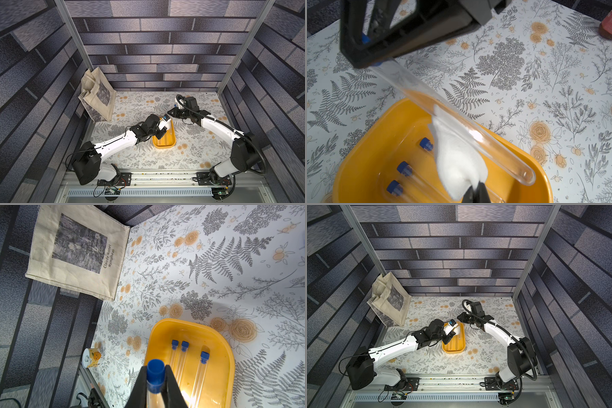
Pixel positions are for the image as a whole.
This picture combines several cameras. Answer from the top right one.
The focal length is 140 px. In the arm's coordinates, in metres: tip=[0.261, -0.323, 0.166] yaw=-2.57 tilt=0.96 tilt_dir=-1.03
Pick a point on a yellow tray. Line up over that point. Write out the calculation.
Yellow tray: at (366, 158)
Where the gripper would land: (470, 190)
Error right in the image ≈ -0.143 m
Error up in the image ≈ 0.037 m
Image right, in the arm's axes = (cos(yaw), sin(yaw)) = (cos(-2.57), sin(-2.57)) = (-0.841, -0.541)
Image up, in the arm's axes = (-sin(yaw), cos(yaw)) = (0.541, -0.841)
Move = error right × image right + error up × image up = -0.143 × (-0.841, -0.541) + 0.037 × (0.541, -0.841) = (0.140, 0.046) m
Goal = tip + move = (0.261, -0.323) + (0.140, 0.046) = (0.401, -0.277) m
Length of the move = √(0.140² + 0.046²) = 0.147 m
Already lined up (within 0.02 m)? 0.147 ≥ 0.02, so no
